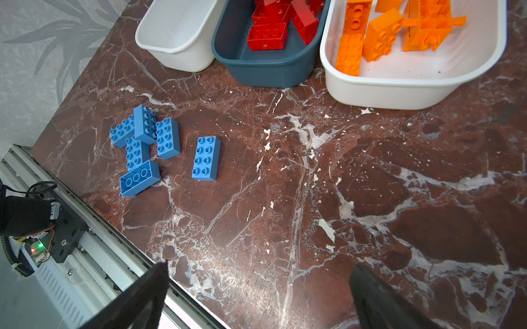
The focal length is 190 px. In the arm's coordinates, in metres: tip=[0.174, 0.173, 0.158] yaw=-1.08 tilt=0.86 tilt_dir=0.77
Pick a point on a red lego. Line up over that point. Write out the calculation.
Red lego: at (304, 19)
Going straight down, the gripper lands at: (292, 251)
Error right in the image ≈ 0.047 m
Error up in the image ≈ 0.311 m
Image right, in the arm's axes = (cos(yaw), sin(yaw)) = (cos(-1.08), sin(-1.08)) = (0.471, -0.882)
Image up, in the arm's axes = (-sin(yaw), cos(yaw)) = (0.882, 0.471)
Move = error right * image right + error up * image up = 0.047 * (0.471, -0.882) + 0.311 * (0.882, 0.471) = (0.296, 0.105) m
Target = tip + move = (0.174, 0.173) + (0.296, 0.105) = (0.470, 0.278) m
Length of the move = sqrt(0.296^2 + 0.105^2) = 0.314 m
Lined up before moving (within 0.02 m)? 0.314 >= 0.02, so no
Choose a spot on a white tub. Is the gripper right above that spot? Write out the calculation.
White tub: at (409, 80)
Going straight down, the gripper lands at: (292, 251)
Error right in the image ≈ 0.135 m
Error up in the image ≈ 0.151 m
Image right, in the arm's axes = (cos(yaw), sin(yaw)) = (cos(-1.08), sin(-1.08)) = (0.471, -0.882)
Image up, in the arm's axes = (-sin(yaw), cos(yaw)) = (0.882, 0.471)
Move = error right * image right + error up * image up = 0.135 * (0.471, -0.882) + 0.151 * (0.882, 0.471) = (0.197, -0.048) m
Target = tip + move = (0.174, 0.173) + (0.197, -0.048) = (0.371, 0.125) m
Length of the move = sqrt(0.197^2 + (-0.048)^2) = 0.203 m
Lined up (within 0.02 m)? 0.203 >= 0.02, so no
